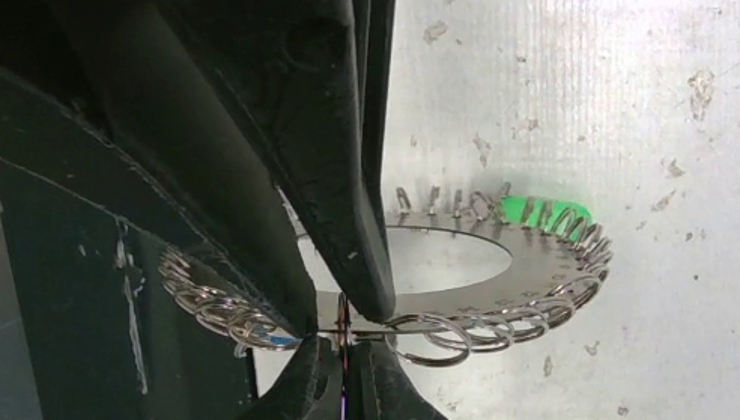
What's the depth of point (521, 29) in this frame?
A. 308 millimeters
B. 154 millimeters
A
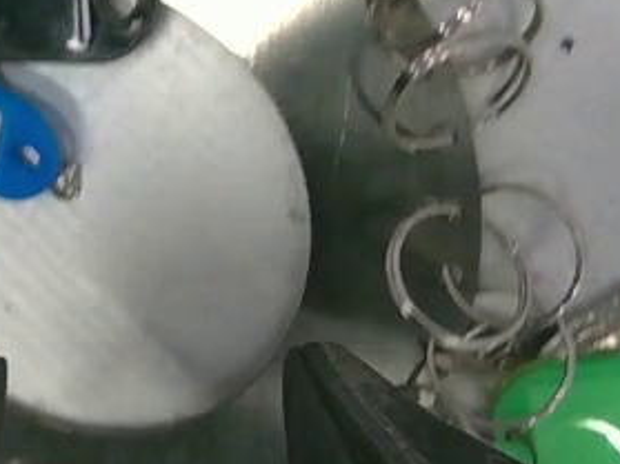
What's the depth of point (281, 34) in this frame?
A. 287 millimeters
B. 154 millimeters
B
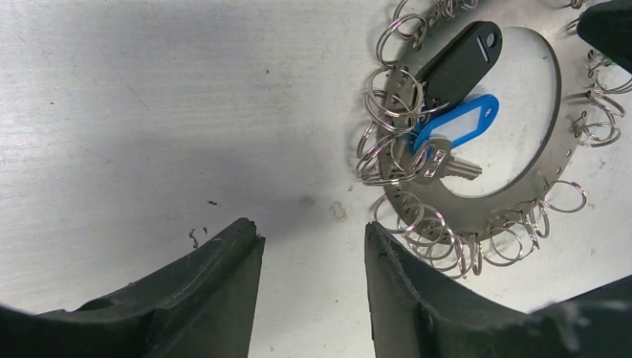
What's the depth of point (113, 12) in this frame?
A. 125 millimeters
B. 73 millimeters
A
